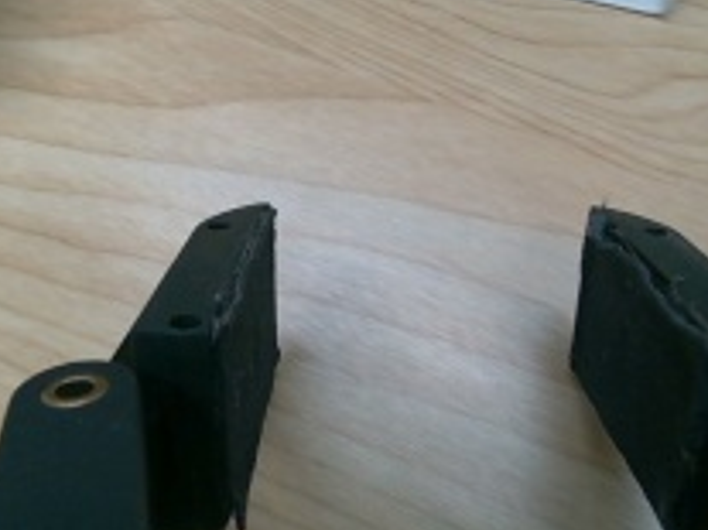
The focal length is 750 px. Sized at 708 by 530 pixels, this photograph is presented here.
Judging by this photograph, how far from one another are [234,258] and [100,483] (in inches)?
1.23

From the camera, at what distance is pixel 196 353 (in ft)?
0.218

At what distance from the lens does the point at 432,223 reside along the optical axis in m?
0.121

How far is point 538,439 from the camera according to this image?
0.103 meters

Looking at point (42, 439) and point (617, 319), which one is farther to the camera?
point (617, 319)

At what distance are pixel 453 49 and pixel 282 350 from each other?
0.068 meters

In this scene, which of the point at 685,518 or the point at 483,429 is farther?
the point at 483,429

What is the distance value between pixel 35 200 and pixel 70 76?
28mm

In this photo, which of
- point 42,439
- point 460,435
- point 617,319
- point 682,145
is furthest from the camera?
point 682,145

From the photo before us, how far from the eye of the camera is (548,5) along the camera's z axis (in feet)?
0.477

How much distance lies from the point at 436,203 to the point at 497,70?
0.107 ft

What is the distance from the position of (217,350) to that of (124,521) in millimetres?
20

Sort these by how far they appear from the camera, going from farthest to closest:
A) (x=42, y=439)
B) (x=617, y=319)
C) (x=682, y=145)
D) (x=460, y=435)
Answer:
(x=682, y=145) → (x=460, y=435) → (x=617, y=319) → (x=42, y=439)

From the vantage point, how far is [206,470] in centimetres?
7.1

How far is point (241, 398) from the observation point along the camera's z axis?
0.076 metres

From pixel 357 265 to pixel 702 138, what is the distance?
2.54 inches

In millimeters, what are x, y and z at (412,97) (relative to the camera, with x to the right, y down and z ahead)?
(11, -31, 135)

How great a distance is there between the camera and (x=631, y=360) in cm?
7.9

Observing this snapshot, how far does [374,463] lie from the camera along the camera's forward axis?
0.102 m

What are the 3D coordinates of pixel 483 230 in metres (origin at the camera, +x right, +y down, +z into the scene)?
(0.021, -0.006, 0.120)

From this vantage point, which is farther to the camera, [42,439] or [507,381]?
[507,381]

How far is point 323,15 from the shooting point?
0.482 feet

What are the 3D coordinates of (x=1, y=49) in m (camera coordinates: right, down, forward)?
(-0.069, -0.043, 0.146)
